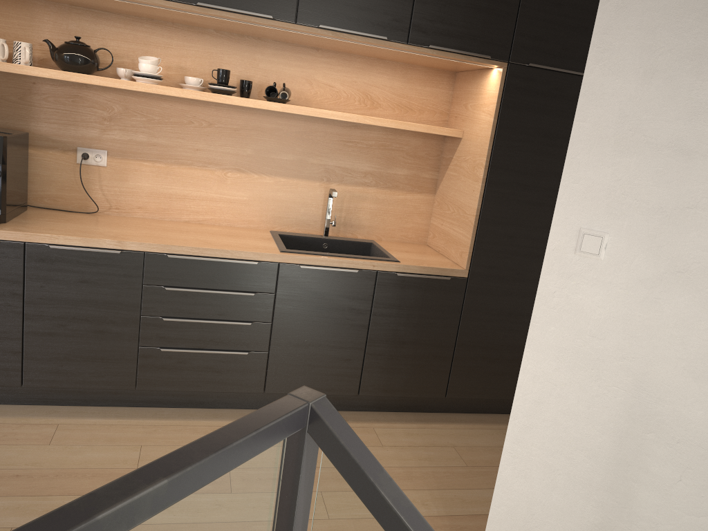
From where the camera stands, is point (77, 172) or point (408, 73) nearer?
point (77, 172)

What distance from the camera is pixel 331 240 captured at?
349 cm

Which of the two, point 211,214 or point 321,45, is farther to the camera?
point 211,214

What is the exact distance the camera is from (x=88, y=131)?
3172mm

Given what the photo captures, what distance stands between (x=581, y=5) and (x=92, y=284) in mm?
2684

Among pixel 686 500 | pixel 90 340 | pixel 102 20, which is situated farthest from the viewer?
pixel 102 20

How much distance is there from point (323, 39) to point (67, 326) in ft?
5.90

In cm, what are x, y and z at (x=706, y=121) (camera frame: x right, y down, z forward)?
(91, -37, 158)

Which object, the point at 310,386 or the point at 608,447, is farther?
the point at 310,386

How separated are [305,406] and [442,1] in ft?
7.61

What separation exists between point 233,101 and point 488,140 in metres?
1.29

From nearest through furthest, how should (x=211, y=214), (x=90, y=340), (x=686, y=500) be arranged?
1. (x=686, y=500)
2. (x=90, y=340)
3. (x=211, y=214)

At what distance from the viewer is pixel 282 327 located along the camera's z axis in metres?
3.06

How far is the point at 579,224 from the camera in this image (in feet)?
5.83

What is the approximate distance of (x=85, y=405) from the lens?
2.98 m

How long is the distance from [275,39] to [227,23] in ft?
1.31

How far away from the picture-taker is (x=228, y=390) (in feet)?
10.1

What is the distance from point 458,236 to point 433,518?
147 cm

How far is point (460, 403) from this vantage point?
348 cm

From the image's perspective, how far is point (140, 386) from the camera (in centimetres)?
297

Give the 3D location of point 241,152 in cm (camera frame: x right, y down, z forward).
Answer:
(-62, -62, 338)

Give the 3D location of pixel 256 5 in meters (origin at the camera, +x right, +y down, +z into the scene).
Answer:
(-0.42, -1.13, 2.66)

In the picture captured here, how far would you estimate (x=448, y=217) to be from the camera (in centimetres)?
348
